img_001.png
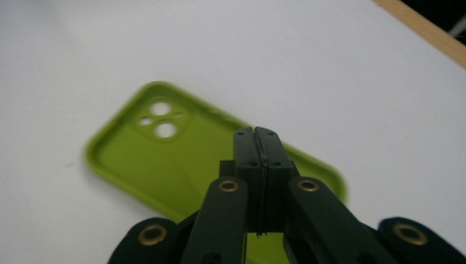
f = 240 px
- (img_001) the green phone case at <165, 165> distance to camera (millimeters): 152
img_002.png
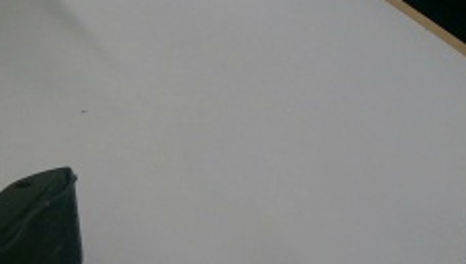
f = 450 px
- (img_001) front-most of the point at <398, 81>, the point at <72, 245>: point at <72, 245>
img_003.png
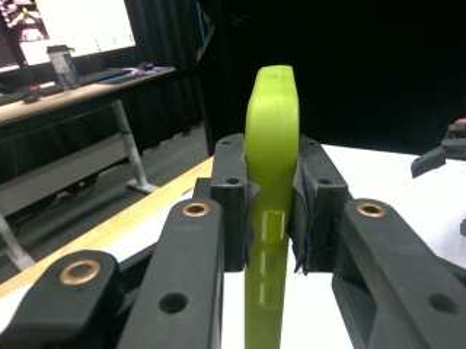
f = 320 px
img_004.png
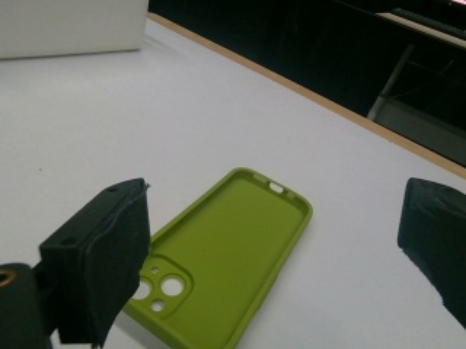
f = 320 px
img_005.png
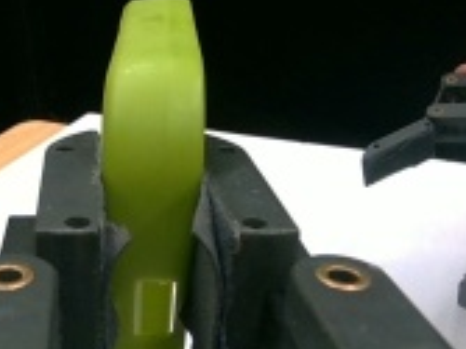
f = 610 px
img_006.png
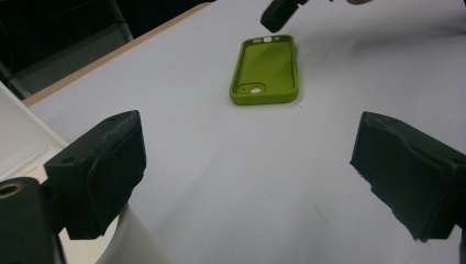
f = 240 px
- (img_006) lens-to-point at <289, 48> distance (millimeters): 342
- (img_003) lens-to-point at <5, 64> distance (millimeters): 1409
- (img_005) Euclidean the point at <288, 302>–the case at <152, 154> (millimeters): 31
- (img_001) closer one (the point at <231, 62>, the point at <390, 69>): point at <231, 62>
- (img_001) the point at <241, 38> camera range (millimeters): 225
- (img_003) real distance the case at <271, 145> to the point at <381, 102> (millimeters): 1134
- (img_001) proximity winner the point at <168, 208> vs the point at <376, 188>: point at <168, 208>
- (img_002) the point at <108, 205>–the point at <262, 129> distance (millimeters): 101
